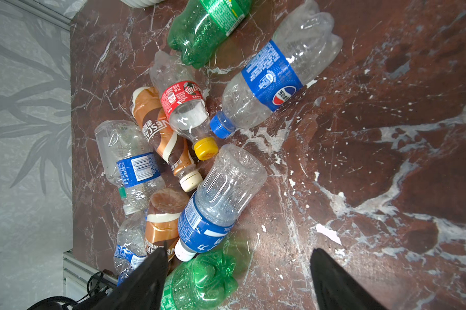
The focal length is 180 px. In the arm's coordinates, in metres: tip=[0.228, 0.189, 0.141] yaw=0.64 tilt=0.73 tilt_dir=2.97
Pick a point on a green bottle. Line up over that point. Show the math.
Green bottle: pixel (202, 279)
Going straight down, the gripper lands at: (294, 205)
Gap right in the image ≈ -0.090 m
Gap up in the image ≈ -0.076 m
Image right, in the arm's axes = (cos(yaw), sin(yaw)) = (cos(0.64), sin(0.64)) = (0.802, 0.597)
Image up, in the arm's axes = (-sin(yaw), cos(yaw)) = (-0.597, 0.802)
Move = gap right × image right + gap up × image up = -0.090 × (0.802, 0.597) + (-0.076) × (-0.597, 0.802) = (-0.027, -0.115) m
New position = tip + move = (0.228, 0.189) + (-0.027, -0.115) = (0.201, 0.074) m
Distance to move = √((-0.027)² + (-0.115)²) = 0.118 m
Already lined up (within 0.02 m)? 0.118 ≥ 0.02, so no
